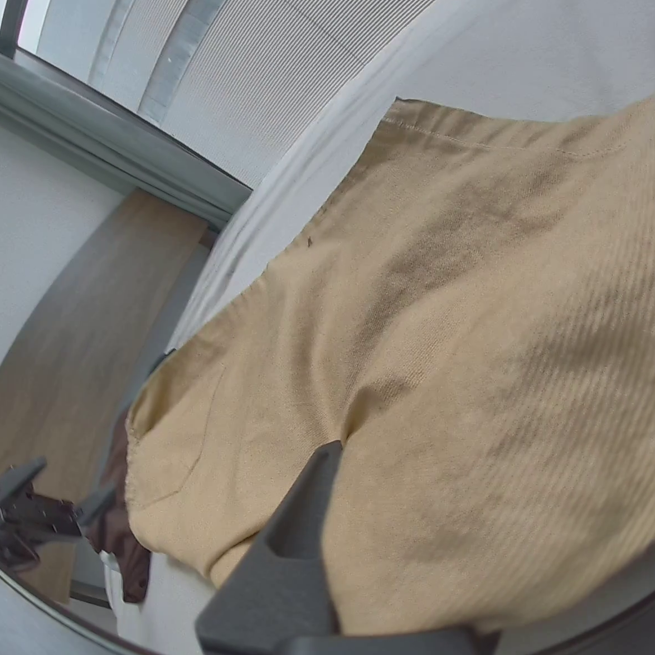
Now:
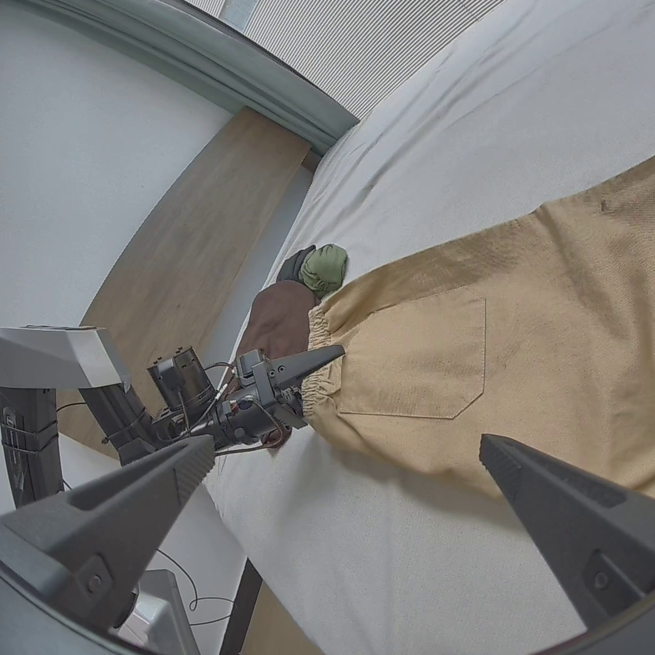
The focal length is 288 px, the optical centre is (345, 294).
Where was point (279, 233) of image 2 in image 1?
[169, 324]
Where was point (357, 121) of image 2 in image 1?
[250, 193]
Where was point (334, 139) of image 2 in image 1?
[229, 214]
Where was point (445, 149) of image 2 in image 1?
[289, 218]
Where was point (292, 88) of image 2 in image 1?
[180, 164]
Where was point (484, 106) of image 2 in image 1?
[333, 156]
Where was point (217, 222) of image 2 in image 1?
[102, 318]
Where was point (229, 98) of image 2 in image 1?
[119, 180]
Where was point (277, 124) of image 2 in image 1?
[171, 203]
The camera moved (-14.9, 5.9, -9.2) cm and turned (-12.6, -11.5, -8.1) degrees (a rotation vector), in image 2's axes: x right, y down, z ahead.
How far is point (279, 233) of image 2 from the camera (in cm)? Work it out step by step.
Same point in image 1: (169, 324)
Lens distortion: too large to triangulate
Estimated depth: about 115.1 cm
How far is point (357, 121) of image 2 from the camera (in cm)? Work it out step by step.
Same point in image 1: (250, 193)
Lens distortion: too large to triangulate
Estimated depth: about 121.1 cm
